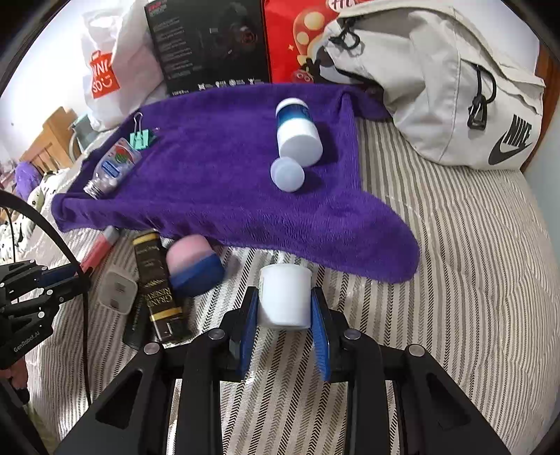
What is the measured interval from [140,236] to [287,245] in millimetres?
105

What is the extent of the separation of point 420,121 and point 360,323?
0.196 m

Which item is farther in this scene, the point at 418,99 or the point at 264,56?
the point at 264,56

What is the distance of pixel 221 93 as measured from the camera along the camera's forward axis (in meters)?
0.232

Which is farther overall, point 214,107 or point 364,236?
point 214,107

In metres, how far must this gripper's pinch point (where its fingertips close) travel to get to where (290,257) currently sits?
0.026

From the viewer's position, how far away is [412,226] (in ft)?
0.483

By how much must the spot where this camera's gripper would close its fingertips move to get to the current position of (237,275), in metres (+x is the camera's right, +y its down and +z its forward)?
(-0.032, -0.012, 0.008)

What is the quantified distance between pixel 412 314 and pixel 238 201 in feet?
0.491

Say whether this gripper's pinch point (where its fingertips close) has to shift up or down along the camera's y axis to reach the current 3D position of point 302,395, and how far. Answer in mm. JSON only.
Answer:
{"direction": "down", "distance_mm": 52}

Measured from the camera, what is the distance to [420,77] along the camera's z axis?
13.1cm

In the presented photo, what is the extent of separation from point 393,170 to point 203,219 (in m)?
0.172

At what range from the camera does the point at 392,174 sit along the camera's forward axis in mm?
177

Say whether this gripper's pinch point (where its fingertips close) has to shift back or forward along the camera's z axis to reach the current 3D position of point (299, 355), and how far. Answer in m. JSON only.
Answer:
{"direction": "back", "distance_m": 0.019}

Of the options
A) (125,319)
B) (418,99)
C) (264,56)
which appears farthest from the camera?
(264,56)

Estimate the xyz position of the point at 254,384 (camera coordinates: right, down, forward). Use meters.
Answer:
(-0.017, 0.084, 0.102)

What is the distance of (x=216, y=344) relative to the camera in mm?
70

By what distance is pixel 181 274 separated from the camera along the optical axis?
0.400 ft

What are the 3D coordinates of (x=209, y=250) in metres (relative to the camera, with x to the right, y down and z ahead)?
(-0.048, 0.008, 0.132)

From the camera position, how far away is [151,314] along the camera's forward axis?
0.362 ft

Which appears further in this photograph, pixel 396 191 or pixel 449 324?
pixel 396 191

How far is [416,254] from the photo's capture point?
0.122 metres

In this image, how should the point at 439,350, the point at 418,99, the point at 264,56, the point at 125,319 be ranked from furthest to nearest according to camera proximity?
the point at 264,56, the point at 418,99, the point at 125,319, the point at 439,350

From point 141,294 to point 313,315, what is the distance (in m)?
0.115

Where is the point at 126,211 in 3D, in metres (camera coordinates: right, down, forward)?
(-0.123, -0.020, 0.133)

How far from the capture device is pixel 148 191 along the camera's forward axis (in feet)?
0.601

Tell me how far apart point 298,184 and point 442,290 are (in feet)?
0.429
